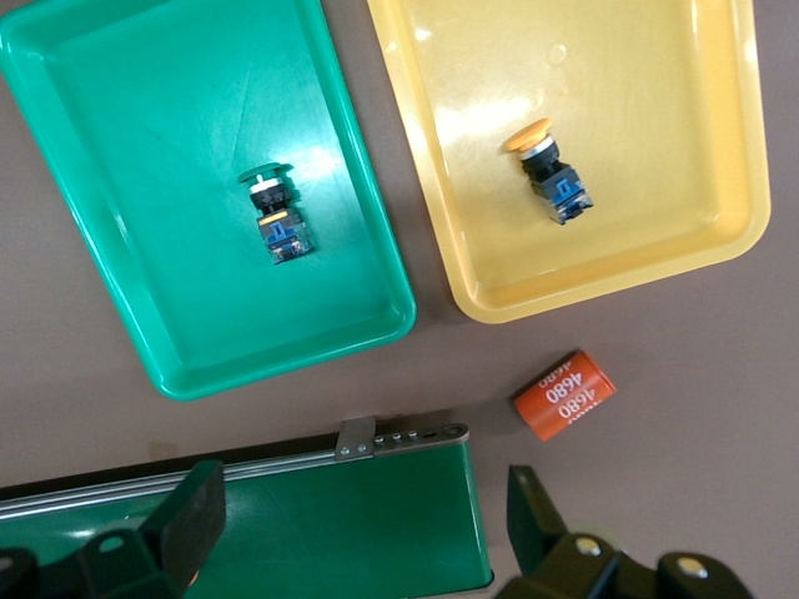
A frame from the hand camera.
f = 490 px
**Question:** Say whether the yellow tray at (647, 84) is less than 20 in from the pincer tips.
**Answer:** Yes

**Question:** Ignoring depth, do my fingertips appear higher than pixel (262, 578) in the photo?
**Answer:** Yes

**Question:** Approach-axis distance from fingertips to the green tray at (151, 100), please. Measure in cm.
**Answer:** 26.0 cm

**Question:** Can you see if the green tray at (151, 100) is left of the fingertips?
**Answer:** Yes

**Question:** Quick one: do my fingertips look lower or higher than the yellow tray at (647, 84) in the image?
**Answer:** Lower

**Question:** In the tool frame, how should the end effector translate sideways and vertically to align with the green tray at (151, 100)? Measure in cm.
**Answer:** 19.5 cm left; 19.8 cm up

